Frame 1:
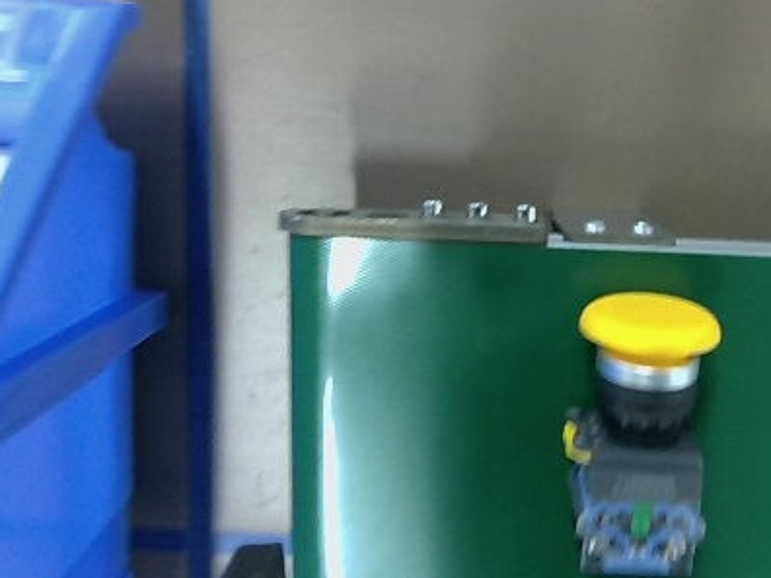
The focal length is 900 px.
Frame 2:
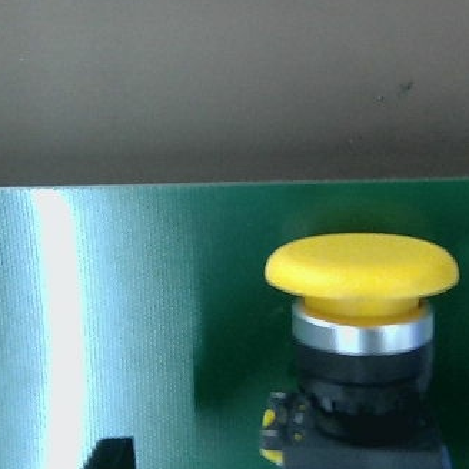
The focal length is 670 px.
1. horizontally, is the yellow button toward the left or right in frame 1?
right
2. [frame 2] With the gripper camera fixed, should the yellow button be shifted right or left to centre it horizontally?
left
